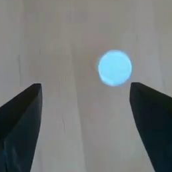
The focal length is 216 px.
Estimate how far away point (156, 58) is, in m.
0.233
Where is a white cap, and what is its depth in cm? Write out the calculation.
Location: (115, 67)
Opposite edges: (97, 68), (131, 68)
Size in the image = 131 - 97 = 34 px
True size ≈ 2.7 cm
Depth = focal length · true size / size in the image = 216 · 2.7 / 34 = 17.2 cm
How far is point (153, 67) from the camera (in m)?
0.233
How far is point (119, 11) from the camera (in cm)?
23.4
